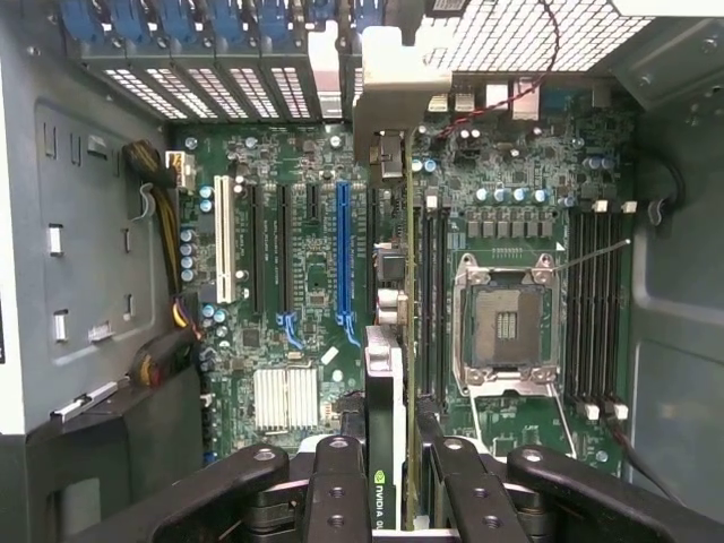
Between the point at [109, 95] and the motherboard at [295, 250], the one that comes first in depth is the point at [109, 95].
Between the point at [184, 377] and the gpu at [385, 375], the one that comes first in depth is the gpu at [385, 375].
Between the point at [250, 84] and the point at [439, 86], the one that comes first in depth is the point at [439, 86].
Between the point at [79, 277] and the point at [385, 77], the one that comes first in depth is the point at [385, 77].
